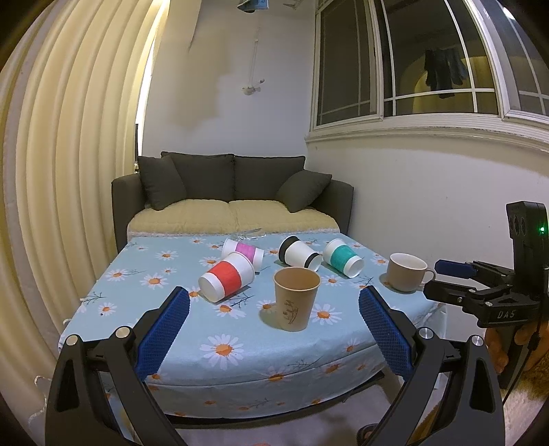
* **the mug at (407, 270) camera range:** 15.8 inches
* **the brown paper cup at (294, 282) z-depth:** 13.2 inches
* **the brown paper cup at (294, 282) grip opening:** 2.3 inches
